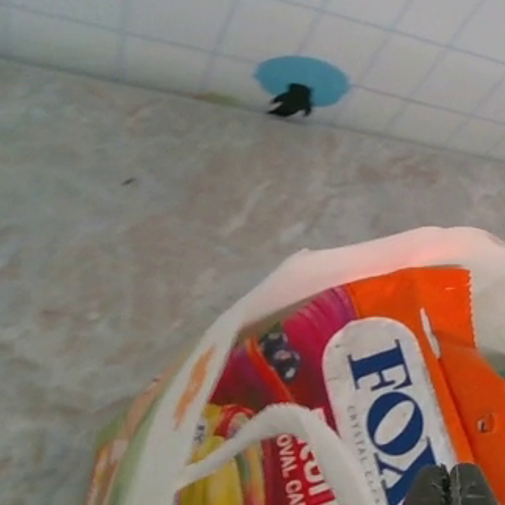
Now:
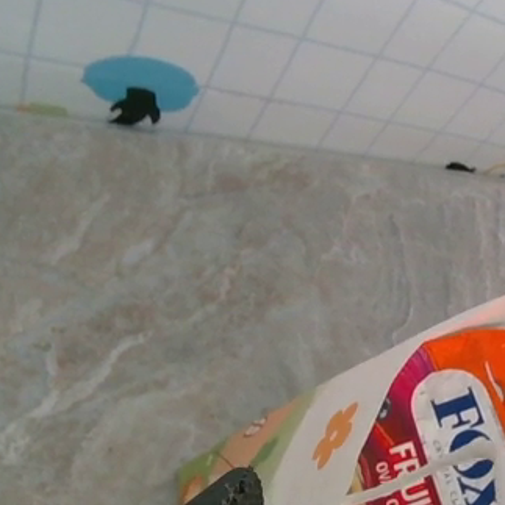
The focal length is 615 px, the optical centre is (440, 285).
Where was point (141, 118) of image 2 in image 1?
[296, 110]
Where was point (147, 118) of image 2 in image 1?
[301, 110]
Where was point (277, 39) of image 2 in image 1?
[426, 47]
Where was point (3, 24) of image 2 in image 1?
[201, 25]
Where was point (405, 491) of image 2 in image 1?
moved
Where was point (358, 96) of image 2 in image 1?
[489, 101]
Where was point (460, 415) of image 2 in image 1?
moved
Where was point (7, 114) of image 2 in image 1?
[191, 103]
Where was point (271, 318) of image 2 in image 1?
hidden
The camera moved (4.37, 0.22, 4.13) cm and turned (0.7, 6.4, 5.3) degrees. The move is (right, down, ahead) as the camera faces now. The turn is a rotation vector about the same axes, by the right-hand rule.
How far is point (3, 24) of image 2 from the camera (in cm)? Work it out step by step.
Match in image 1: (201, 25)
Lens distortion: too large to triangulate
Depth: about 43.5 cm
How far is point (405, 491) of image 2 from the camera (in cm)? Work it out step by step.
Match in image 1: it moved, so can't triangulate
Depth: about 25.6 cm
